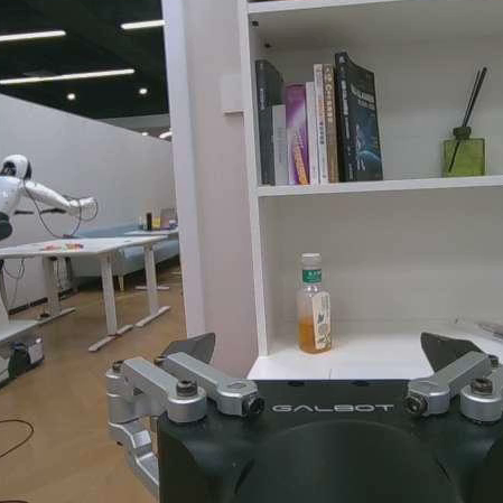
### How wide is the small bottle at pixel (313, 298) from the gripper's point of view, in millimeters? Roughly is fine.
67mm

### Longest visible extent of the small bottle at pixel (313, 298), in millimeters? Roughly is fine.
205mm

